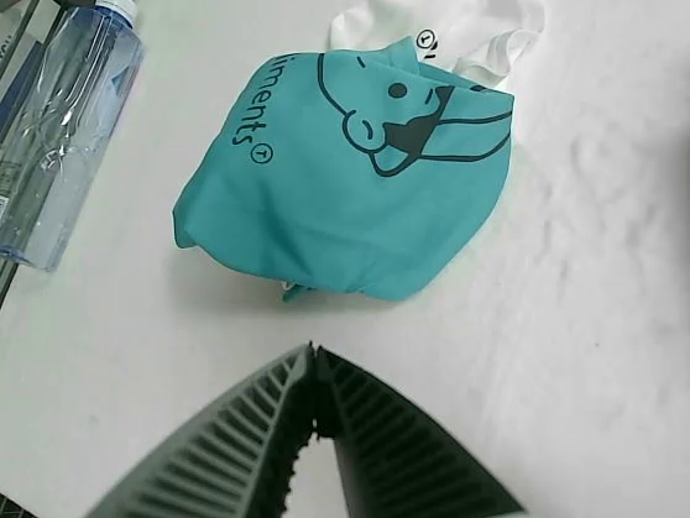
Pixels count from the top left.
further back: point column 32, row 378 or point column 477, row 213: point column 32, row 378
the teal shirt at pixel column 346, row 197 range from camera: 11.6 in
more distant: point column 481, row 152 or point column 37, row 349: point column 37, row 349
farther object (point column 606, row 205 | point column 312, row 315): point column 312, row 315
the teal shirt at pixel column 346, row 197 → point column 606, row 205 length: 5.1 in
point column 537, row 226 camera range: 11.4 in
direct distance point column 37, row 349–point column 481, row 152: 13.9 in
